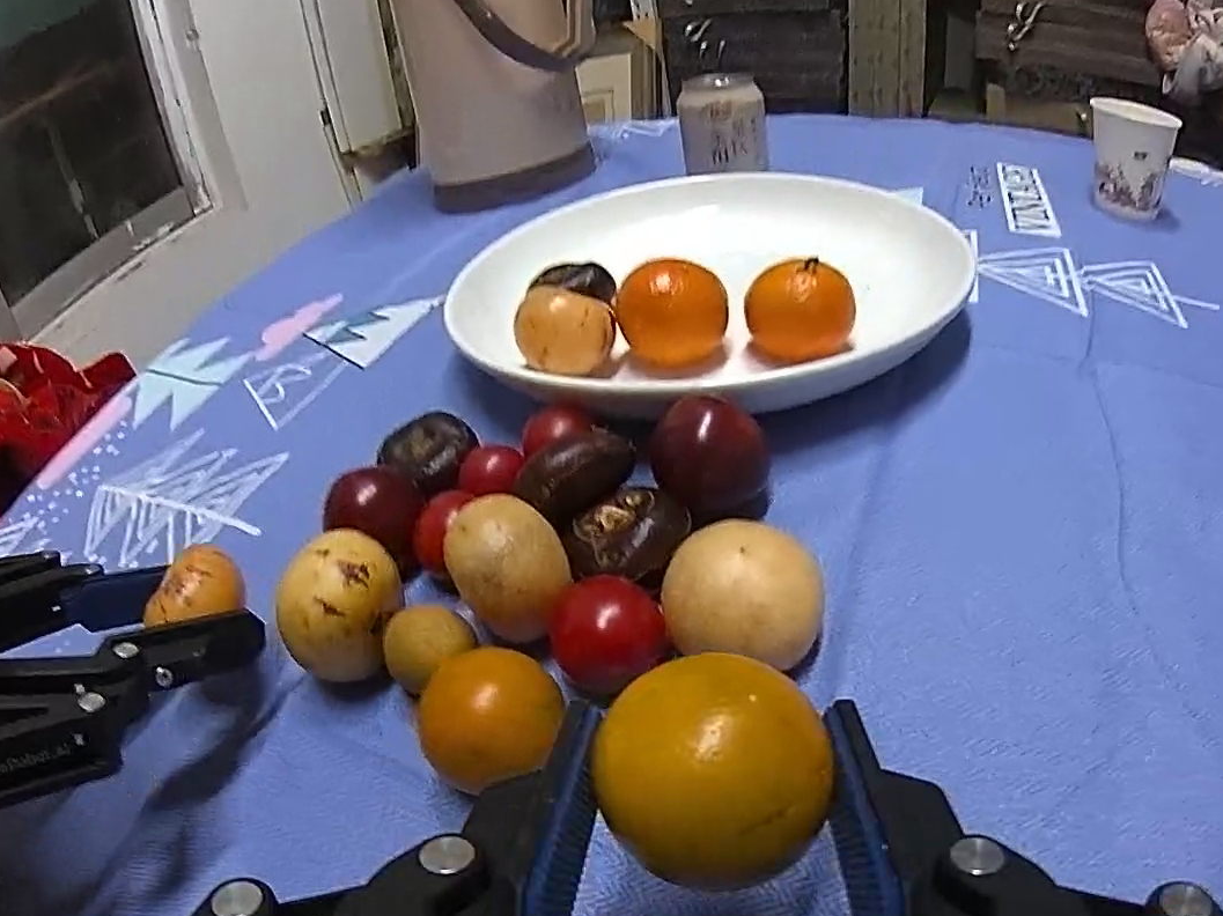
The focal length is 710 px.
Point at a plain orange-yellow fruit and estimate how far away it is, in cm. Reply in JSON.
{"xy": [715, 769], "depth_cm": 9.5}
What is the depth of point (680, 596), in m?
0.187
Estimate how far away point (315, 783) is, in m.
0.179
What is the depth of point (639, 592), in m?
0.190
